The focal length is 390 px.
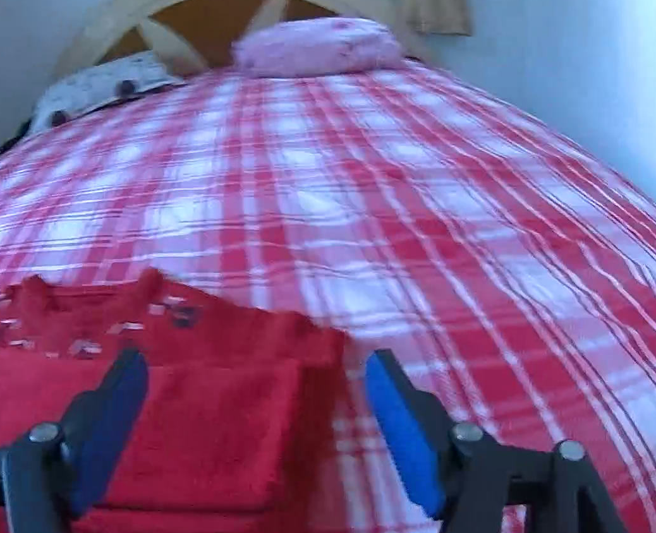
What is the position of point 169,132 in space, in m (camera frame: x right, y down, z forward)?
(-0.334, -0.290, 0.745)

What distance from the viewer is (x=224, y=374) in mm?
227

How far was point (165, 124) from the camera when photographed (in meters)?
0.806

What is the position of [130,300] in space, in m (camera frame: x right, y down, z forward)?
(-0.172, 0.031, 0.308)

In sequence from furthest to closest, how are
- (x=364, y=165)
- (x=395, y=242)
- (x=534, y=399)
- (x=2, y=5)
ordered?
(x=2, y=5), (x=364, y=165), (x=395, y=242), (x=534, y=399)

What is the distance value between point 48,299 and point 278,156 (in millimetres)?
387

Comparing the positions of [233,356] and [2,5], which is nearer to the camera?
[233,356]

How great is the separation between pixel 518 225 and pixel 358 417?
29.3 cm

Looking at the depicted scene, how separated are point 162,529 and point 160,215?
1.240ft

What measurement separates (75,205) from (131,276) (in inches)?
9.90

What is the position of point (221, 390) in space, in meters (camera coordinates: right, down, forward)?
(-0.062, 0.075, 0.217)

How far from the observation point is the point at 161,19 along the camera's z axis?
1.308 metres

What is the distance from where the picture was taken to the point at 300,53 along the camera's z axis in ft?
3.625

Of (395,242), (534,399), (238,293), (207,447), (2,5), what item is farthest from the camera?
(2,5)

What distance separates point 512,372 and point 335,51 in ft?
3.856

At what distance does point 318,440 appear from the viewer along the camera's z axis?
0.657 feet

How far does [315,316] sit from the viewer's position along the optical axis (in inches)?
11.61

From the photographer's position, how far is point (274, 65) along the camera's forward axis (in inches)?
43.41

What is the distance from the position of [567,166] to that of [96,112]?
1.365 m

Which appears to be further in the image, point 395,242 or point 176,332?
point 395,242

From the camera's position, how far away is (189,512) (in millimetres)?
152

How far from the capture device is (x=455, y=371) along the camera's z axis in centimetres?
24.3

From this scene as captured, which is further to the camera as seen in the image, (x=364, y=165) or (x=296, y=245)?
(x=364, y=165)
